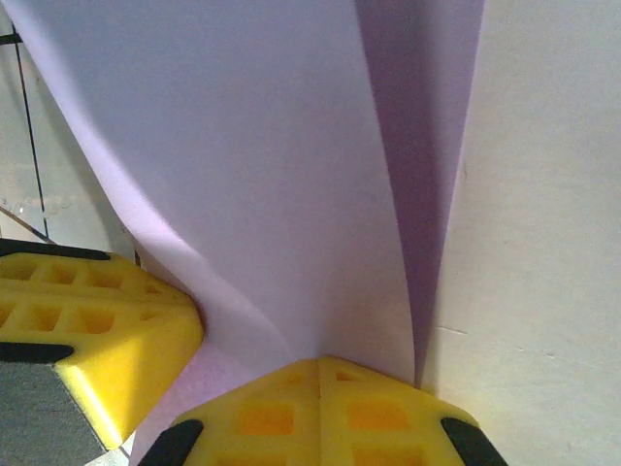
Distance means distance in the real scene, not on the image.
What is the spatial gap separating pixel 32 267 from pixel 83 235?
64mm

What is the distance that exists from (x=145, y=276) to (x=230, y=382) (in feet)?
0.14

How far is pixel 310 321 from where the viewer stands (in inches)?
3.69

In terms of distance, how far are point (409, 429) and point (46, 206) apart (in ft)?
0.70

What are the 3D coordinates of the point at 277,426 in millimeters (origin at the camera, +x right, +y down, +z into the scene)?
(-6, 35, 70)

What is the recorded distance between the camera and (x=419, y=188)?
6.8 centimetres

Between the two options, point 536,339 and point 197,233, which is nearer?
point 536,339

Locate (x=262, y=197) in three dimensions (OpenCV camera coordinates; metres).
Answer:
(-0.011, -0.010, 0.092)

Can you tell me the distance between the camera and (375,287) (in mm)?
79

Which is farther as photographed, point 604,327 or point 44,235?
point 44,235

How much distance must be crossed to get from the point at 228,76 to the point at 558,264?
0.254 feet

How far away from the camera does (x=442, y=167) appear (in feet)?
0.21

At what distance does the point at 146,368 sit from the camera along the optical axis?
0.345ft

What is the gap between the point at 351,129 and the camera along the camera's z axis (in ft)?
0.24

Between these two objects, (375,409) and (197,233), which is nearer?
(375,409)

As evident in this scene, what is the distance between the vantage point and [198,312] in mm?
124

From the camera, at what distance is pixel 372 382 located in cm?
7.5

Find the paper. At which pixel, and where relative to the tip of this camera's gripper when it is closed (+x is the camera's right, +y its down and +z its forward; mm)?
[253, 146], offset (-15, -56, -3)
